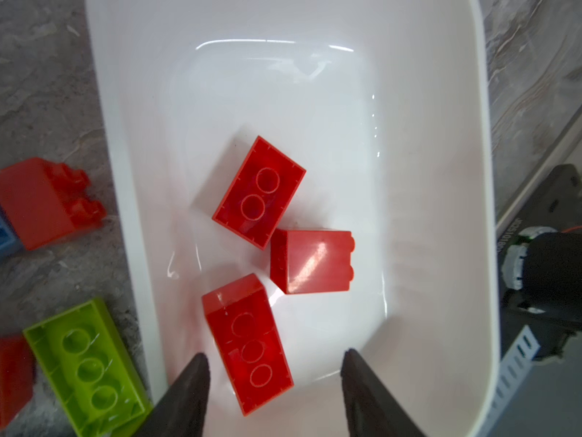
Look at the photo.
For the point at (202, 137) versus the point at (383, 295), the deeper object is the point at (383, 295).
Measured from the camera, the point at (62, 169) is 10 cm away.
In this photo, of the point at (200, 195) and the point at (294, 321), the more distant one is the point at (294, 321).
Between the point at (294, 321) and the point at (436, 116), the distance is 14 cm.
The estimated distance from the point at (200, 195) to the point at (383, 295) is 15 cm.
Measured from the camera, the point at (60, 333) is 11 cm away.
